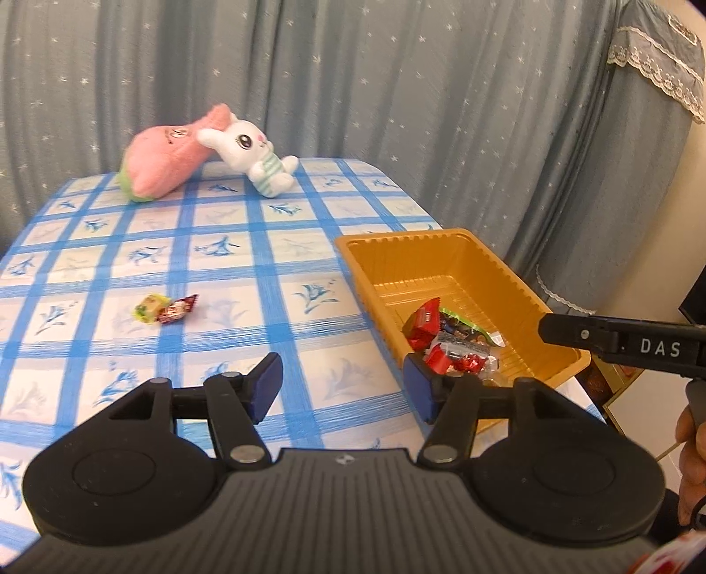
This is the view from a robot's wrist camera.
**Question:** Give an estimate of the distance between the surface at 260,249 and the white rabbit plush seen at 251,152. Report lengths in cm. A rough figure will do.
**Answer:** Around 18 centimeters

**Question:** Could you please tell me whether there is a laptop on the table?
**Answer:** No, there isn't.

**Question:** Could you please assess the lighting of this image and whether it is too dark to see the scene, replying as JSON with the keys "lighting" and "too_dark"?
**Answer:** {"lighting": "bright", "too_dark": false}

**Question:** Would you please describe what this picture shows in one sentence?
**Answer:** A black gripper is in front of a table with a blue and white checked cloth, which holds two plush toys, a couple of small wrapped snacks and a yellow-orange plastic basket with more wrapped items inside, with grey star-patterned curtains behind.

